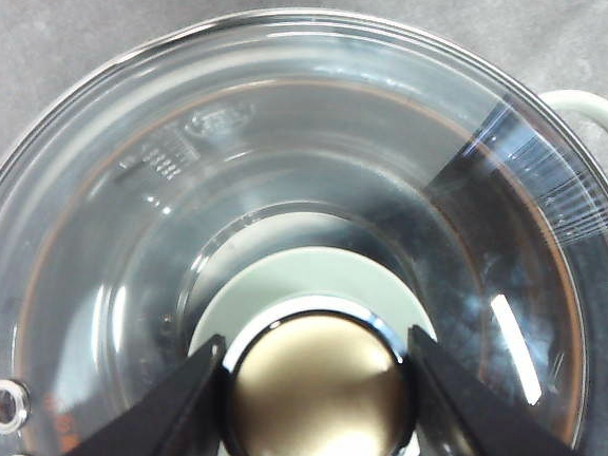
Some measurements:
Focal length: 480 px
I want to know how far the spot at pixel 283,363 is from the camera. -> ~10.5 cm
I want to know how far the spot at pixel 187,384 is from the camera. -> ~9.6 cm
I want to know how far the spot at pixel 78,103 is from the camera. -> ~16.4 cm
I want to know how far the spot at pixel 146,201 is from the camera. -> ~19.9 cm
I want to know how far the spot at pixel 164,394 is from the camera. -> ~9.3 cm
